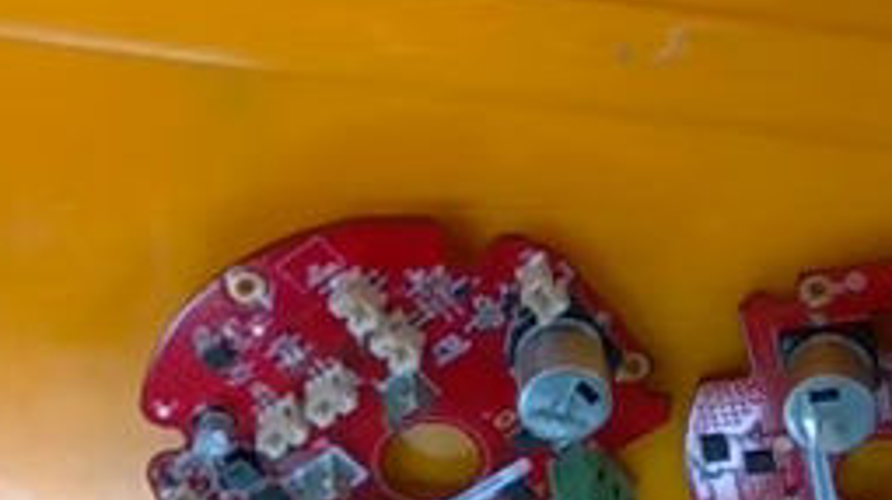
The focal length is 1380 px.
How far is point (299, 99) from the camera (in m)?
0.24
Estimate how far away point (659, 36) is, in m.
0.17
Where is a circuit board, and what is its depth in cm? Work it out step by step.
Location: (288, 386)
Opposite edges: (143, 380), (629, 441)
Size in the image = √((629 − 143)² + (441 − 380)²) = 490 px
True size ≈ 8.8 cm
Distance = focal length × true size / size in the image = 1380 × 8.8 / 490 = 24.8 cm
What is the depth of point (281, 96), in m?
0.24
